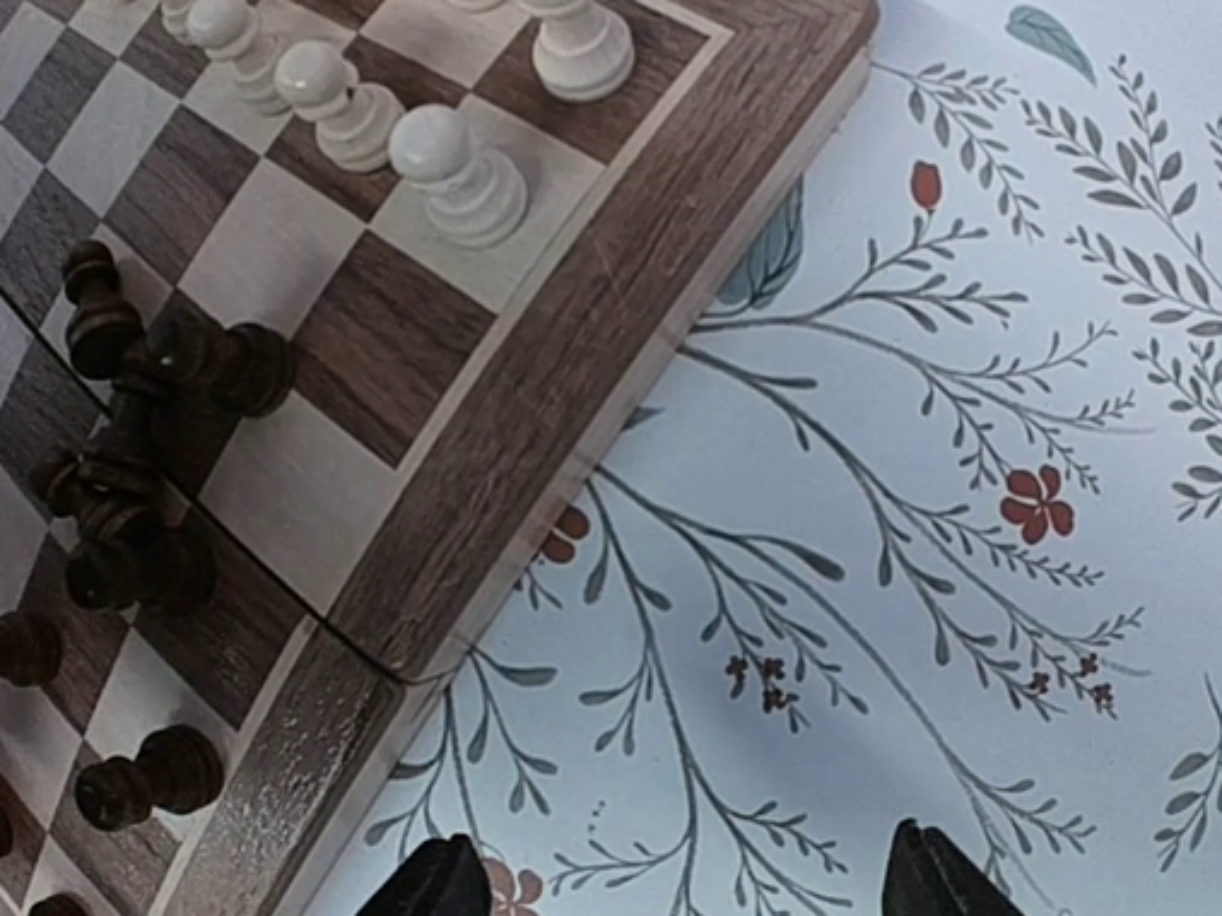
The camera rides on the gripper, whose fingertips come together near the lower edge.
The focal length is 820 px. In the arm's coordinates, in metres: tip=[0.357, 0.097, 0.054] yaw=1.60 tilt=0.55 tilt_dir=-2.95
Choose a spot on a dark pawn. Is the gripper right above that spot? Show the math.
Dark pawn: pixel (174, 774)
Spot straight below the gripper: (705, 771)
Error right in the image: about -0.087 m
Error up in the image: about 0.004 m
Image right, in the arm's axes = (cos(yaw), sin(yaw)) = (cos(1.60), sin(1.60)) = (-0.029, 1.000)
Image up, in the arm's axes = (-sin(yaw), cos(yaw)) = (-1.000, -0.029)
Move = error right * image right + error up * image up = -0.087 * (-0.029, 1.000) + 0.004 * (-1.000, -0.029) = (-0.001, -0.087) m
Target = tip + move = (0.357, 0.097) + (-0.001, -0.087) = (0.356, 0.010) m
Length of the move = sqrt((-0.001)^2 + (-0.087)^2) = 0.087 m
Lined up (within 0.02 m)? 0.087 >= 0.02, so no
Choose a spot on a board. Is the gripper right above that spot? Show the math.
Board: pixel (372, 514)
Spot straight below the gripper: (705, 771)
Error right in the image: about -0.050 m
Error up in the image: about 0.047 m
Image right, in the arm's axes = (cos(yaw), sin(yaw)) = (cos(1.60), sin(1.60)) = (-0.029, 1.000)
Image up, in the arm's axes = (-sin(yaw), cos(yaw)) = (-1.000, -0.029)
Move = error right * image right + error up * image up = -0.050 * (-0.029, 1.000) + 0.047 * (-1.000, -0.029) = (-0.046, -0.051) m
Target = tip + move = (0.357, 0.097) + (-0.046, -0.051) = (0.311, 0.046) m
Length of the move = sqrt((-0.046)^2 + (-0.051)^2) = 0.069 m
Lined up (within 0.02 m)? 0.069 >= 0.02, so no
